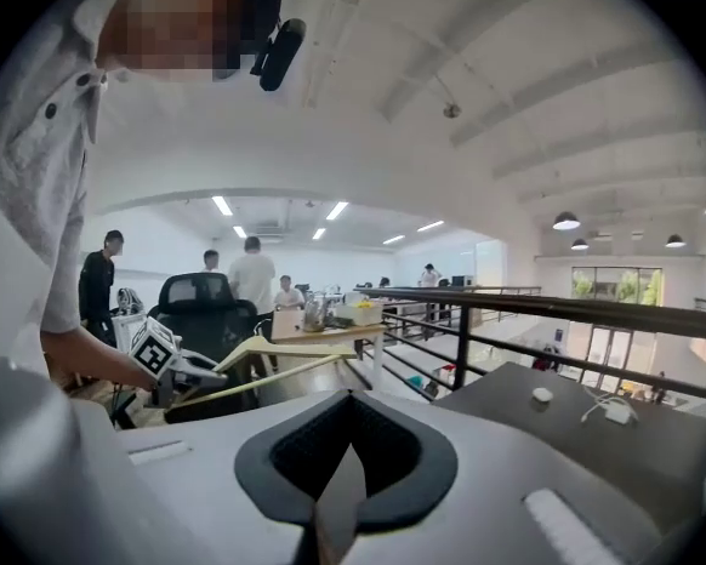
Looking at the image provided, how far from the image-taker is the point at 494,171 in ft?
11.141

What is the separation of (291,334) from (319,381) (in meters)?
1.063

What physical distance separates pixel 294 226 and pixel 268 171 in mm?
4025

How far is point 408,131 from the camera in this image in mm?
2557

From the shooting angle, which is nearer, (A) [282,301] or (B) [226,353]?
(B) [226,353]

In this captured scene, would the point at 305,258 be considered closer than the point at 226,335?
No

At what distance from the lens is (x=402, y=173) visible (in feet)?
8.272

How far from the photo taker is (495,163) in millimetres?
3078

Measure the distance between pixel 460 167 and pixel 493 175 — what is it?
128.6 cm

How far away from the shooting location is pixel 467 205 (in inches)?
125.30

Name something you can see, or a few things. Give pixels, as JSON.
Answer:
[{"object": "railing", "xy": [547, 304]}]

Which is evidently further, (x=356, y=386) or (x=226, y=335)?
(x=356, y=386)

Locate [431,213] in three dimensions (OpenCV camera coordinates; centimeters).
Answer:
(125.0, -111.7, 277.2)

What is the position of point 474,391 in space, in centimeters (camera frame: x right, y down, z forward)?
(35.3, 30.5, 41.8)

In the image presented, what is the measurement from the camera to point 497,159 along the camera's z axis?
293.5 cm

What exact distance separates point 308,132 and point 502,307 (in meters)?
2.667

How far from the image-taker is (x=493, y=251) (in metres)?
4.481

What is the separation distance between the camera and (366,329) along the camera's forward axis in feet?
4.145
